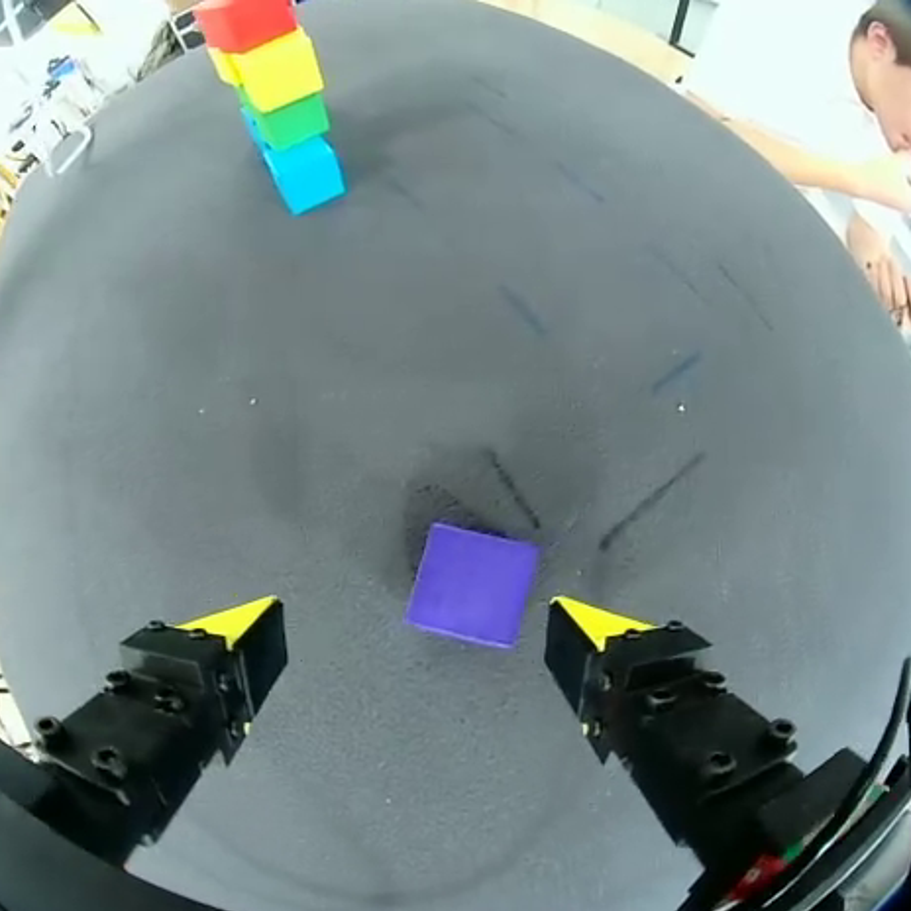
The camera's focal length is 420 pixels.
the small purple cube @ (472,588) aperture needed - 3 cm
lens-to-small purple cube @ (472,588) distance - 10 cm
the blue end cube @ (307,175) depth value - 16 cm
